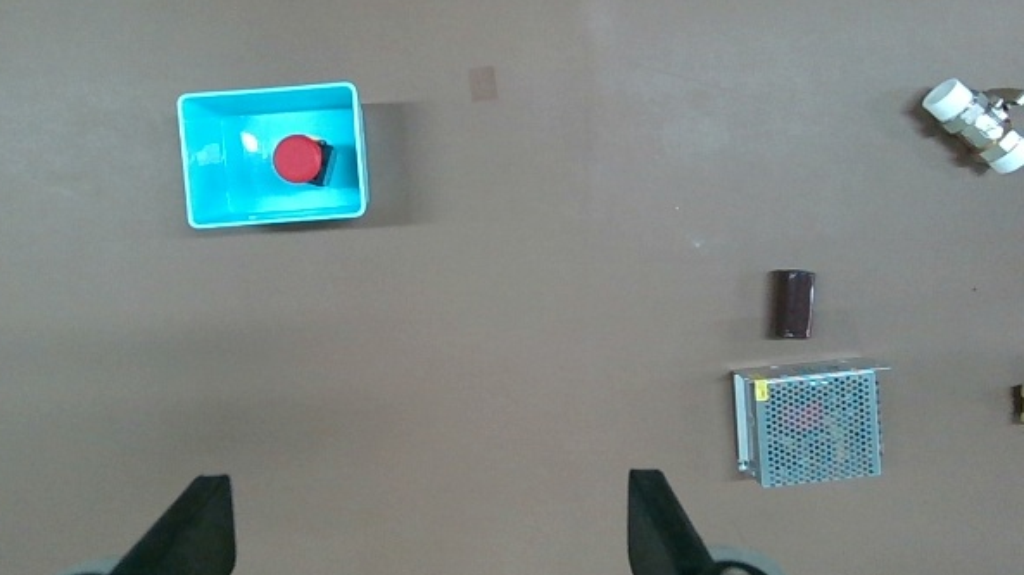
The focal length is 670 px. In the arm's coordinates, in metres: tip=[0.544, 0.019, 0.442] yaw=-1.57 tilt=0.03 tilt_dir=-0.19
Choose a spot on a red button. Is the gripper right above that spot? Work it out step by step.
Red button: pixel (296, 157)
Going straight down, the gripper lands at: (464, 272)
Gap right in the picture ≈ -0.129 m
Gap up in the picture ≈ 0.104 m
Picture right, in the arm's axes = (cos(yaw), sin(yaw)) = (cos(-1.57), sin(-1.57)) = (0.001, -1.000)
Picture up, in the arm's axes = (-sin(yaw), cos(yaw)) = (1.000, 0.001)
Move = gap right · picture right + gap up · picture up = -0.129 · (0.001, -1.000) + 0.104 · (1.000, 0.001) = (0.104, 0.129) m
Target = tip + move = (0.544, 0.019) + (0.104, 0.129) = (0.648, 0.148) m
Length of the move = √(0.104² + 0.129²) = 0.166 m
Lined up (within 0.02 m)? 0.166 ≥ 0.02, so no
